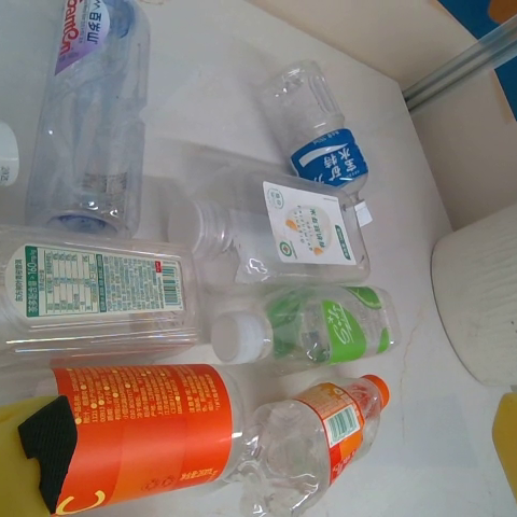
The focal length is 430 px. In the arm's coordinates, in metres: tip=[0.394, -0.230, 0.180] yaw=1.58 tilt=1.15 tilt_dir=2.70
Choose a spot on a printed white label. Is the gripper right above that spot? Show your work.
Printed white label: at (51, 280)
Going straight down, the gripper lands at: (93, 449)
Offset right in the image ≈ -0.030 m
Offset up in the image ≈ 0.060 m
Image right, in the arm's axes = (cos(yaw), sin(yaw)) = (cos(1.58), sin(1.58)) = (-0.009, 1.000)
Image up, in the arm's axes = (-sin(yaw), cos(yaw)) = (-1.000, -0.009)
Move = offset right * image right + offset up * image up = -0.030 * (-0.009, 1.000) + 0.060 * (-1.000, -0.009) = (-0.060, -0.031) m
Target = tip + move = (0.394, -0.230) + (-0.060, -0.031) = (0.334, -0.261) m
Length of the move = sqrt((-0.060)^2 + (-0.031)^2) = 0.068 m
Lined up (within 0.02 m)? 0.068 >= 0.02, so no
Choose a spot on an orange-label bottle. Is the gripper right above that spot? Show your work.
Orange-label bottle: at (153, 424)
Going straight down, the gripper lands at: (93, 449)
Offset right in the image ≈ 0.023 m
Offset up in the image ≈ 0.011 m
Image right, in the arm's axes = (cos(yaw), sin(yaw)) = (cos(1.58), sin(1.58)) = (-0.009, 1.000)
Image up, in the arm's axes = (-sin(yaw), cos(yaw)) = (-1.000, -0.009)
Move = offset right * image right + offset up * image up = 0.023 * (-0.009, 1.000) + 0.011 * (-1.000, -0.009) = (-0.011, 0.023) m
Target = tip + move = (0.394, -0.230) + (-0.011, 0.023) = (0.383, -0.207) m
Length of the move = sqrt((-0.011)^2 + 0.023^2) = 0.025 m
Lined up (within 0.02 m)? 0.025 >= 0.02, so no
